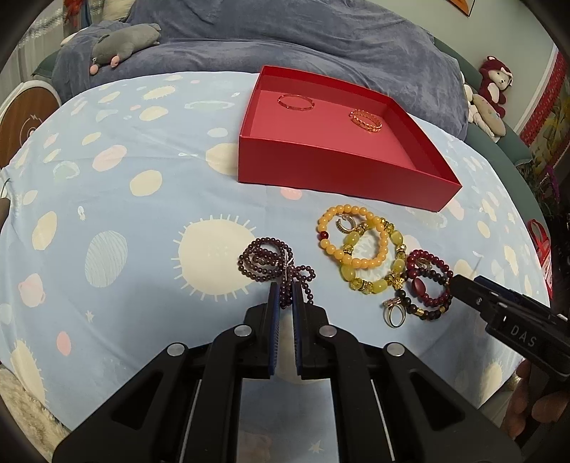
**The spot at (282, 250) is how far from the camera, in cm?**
15.9 cm

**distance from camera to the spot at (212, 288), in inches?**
5.4 in

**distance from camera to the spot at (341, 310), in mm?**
145 mm

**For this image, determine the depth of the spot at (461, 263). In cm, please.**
19.3 cm

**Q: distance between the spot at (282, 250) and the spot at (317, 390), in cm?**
10.2 cm

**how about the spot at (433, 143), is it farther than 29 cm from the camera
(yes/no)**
yes

